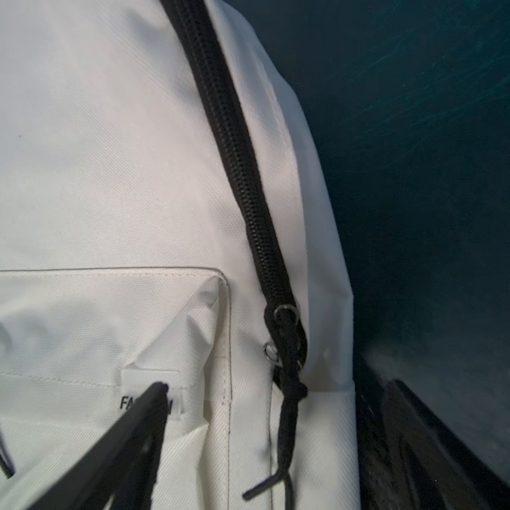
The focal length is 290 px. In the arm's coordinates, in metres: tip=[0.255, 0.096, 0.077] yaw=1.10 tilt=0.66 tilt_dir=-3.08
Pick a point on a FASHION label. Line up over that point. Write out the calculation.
FASHION label: at (140, 380)
Spot straight below the gripper: (303, 386)
Offset right in the image ≈ -0.088 m
Offset up in the image ≈ -0.009 m, after correcting for the viewing angle (in raw pixels, the point is above the landing spot)
Image right, in the arm's axes = (cos(yaw), sin(yaw)) = (cos(1.10), sin(1.10)) = (0.454, 0.891)
Image up, in the arm's axes = (-sin(yaw), cos(yaw)) = (-0.891, 0.454)
Move = offset right · image right + offset up · image up = -0.088 · (0.454, 0.891) + (-0.009) · (-0.891, 0.454) = (-0.032, -0.082) m
Goal = tip + move = (0.255, 0.096) + (-0.032, -0.082) = (0.223, 0.014) m
Distance to move = √((-0.032)² + (-0.082)²) = 0.088 m
Lined up before the move (within 0.02 m)? 0.088 ≥ 0.02, so no
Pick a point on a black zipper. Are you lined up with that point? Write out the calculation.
Black zipper: at (237, 155)
Spot straight below the gripper: (303, 386)
Offset right in the image ≈ -0.017 m
Offset up in the image ≈ 0.084 m
Image right, in the arm's axes = (cos(yaw), sin(yaw)) = (cos(1.10), sin(1.10)) = (0.454, 0.891)
Image up, in the arm's axes = (-sin(yaw), cos(yaw)) = (-0.891, 0.454)
Move = offset right · image right + offset up · image up = -0.017 · (0.454, 0.891) + 0.084 · (-0.891, 0.454) = (-0.083, 0.023) m
Goal = tip + move = (0.255, 0.096) + (-0.083, 0.023) = (0.172, 0.119) m
Distance to move = √((-0.083)² + 0.023²) = 0.086 m
Lined up (within 0.02 m)? 0.086 ≥ 0.02, so no
